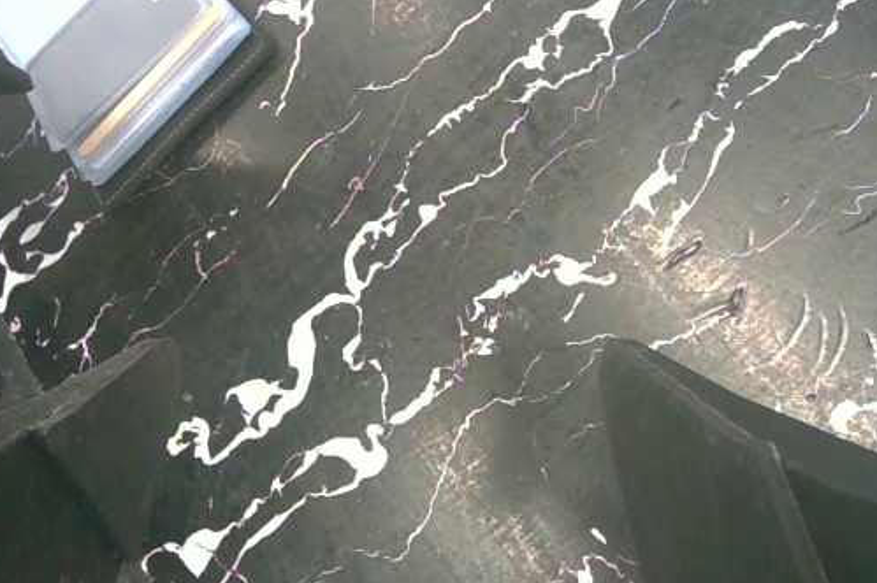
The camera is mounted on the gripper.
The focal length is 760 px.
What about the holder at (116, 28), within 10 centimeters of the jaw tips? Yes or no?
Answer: No.
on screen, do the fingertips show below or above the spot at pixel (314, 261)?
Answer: Below.
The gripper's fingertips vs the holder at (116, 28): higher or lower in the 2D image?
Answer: Lower.
